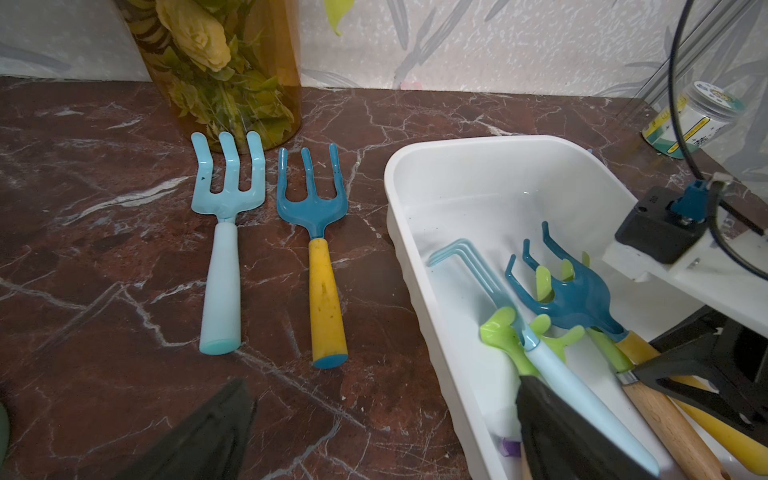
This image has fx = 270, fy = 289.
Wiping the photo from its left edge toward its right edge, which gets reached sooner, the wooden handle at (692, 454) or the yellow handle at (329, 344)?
the yellow handle
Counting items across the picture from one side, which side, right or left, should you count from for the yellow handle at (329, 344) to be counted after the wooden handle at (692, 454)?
right
